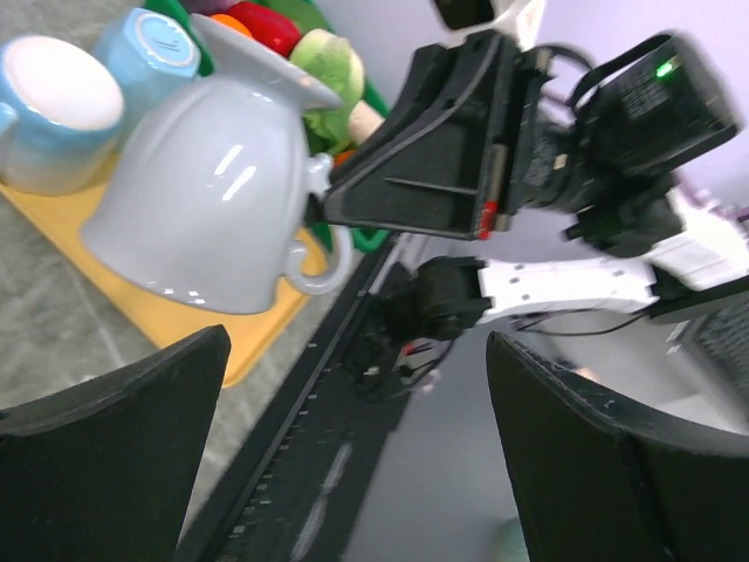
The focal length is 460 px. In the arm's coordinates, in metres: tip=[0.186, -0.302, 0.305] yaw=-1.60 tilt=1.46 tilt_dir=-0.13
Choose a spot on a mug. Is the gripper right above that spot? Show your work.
Mug: at (61, 100)
Going straight down, the gripper lands at: (93, 454)
Offset right in the image ≈ -0.109 m
Offset up in the image ≈ 0.202 m
Image right, in the arm's axes = (cos(yaw), sin(yaw)) = (cos(-1.60), sin(-1.60)) = (-0.029, -1.000)
Image up, in the arm's axes = (-sin(yaw), cos(yaw)) = (1.000, -0.029)
Move = offset right · image right + offset up · image up = -0.109 · (-0.029, -1.000) + 0.202 · (1.000, -0.029) = (0.205, 0.103) m
New position = tip + move = (0.186, -0.302) + (0.205, 0.103) = (0.391, -0.199) m
Length of the move = √(0.205² + 0.103²) = 0.229 m
Lined up (within 0.02 m)? 0.229 ≥ 0.02, so no
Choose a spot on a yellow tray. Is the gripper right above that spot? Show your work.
Yellow tray: at (165, 321)
Going straight down, the gripper lands at: (93, 454)
Offset right in the image ≈ 0.024 m
Offset up in the image ≈ 0.115 m
Image right, in the arm's axes = (cos(yaw), sin(yaw)) = (cos(-1.60), sin(-1.60)) = (-0.029, -1.000)
Image up, in the arm's axes = (-sin(yaw), cos(yaw)) = (1.000, -0.029)
Move = offset right · image right + offset up · image up = 0.024 · (-0.029, -1.000) + 0.115 · (1.000, -0.029) = (0.114, -0.027) m
New position = tip + move = (0.186, -0.302) + (0.114, -0.027) = (0.300, -0.329) m
Length of the move = √(0.114² + (-0.027)²) = 0.117 m
Lined up (within 0.02 m)? 0.117 ≥ 0.02, so no
